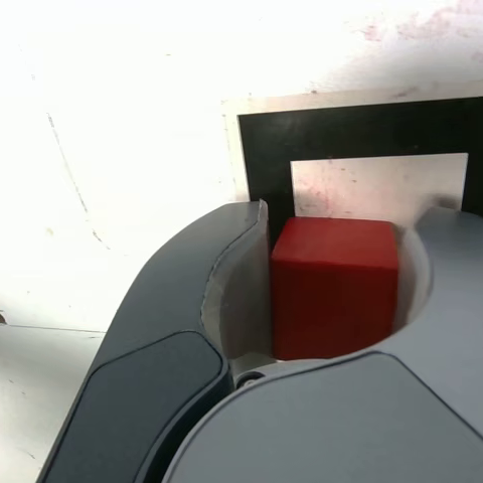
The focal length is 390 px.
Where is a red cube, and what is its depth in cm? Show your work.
Position in the image: (334, 267)
Edges: (272, 288), (396, 288)
Size in pixels = 396 - 272 = 124 px
True size ≈ 3.9 cm
Depth = focal length · true size / size in pixels = 390 · 3.9 / 124 = 12.3 cm
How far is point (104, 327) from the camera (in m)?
0.21
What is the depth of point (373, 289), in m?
0.12
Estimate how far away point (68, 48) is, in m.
0.14
